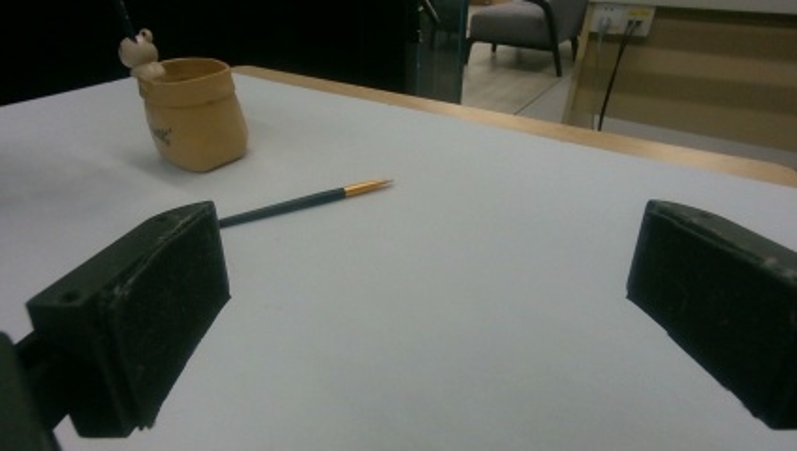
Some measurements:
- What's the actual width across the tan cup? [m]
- 0.074 m
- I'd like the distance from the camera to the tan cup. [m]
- 0.322 m
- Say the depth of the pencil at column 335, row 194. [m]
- 0.306 m
